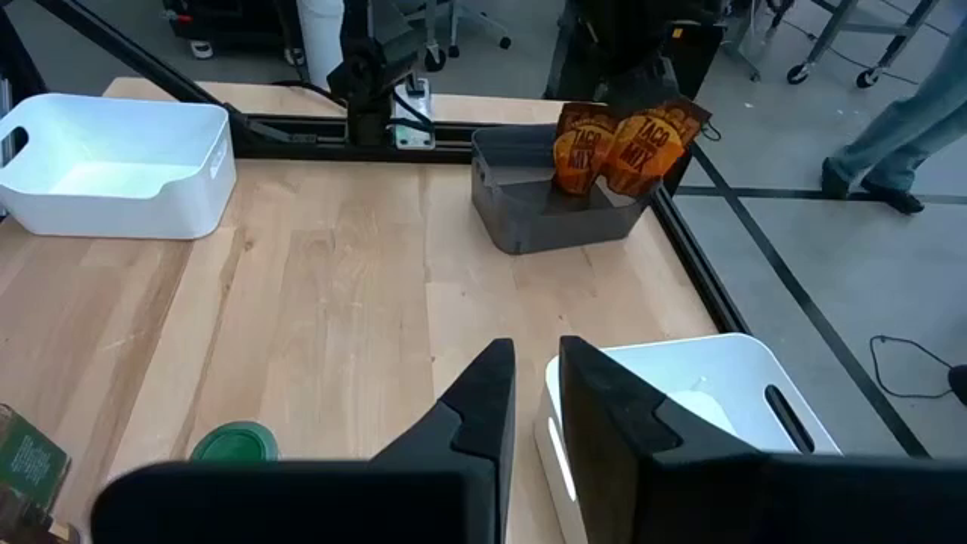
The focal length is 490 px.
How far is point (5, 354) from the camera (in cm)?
39.5
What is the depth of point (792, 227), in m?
2.087
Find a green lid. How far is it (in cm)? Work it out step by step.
Location: (239, 440)
Opposite edges: (200, 442), (275, 442)
Span in pixels = 275 − 200 = 75 px
Physical span ≈ 4.0 cm
Depth = focal length × physical span / span in pixels = 490 × 4.0 / 75 = 26.1 cm
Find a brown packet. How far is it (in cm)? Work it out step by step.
Location: (585, 123)
Opposite edges: (557, 139), (607, 156)
Span in pixels = √((607 − 557)² + (156 − 139)²) = 53 px
Physical span ≈ 6.1 cm
Depth = focal length × physical span / span in pixels = 490 × 6.1 / 53 = 56.4 cm
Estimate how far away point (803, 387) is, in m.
1.508
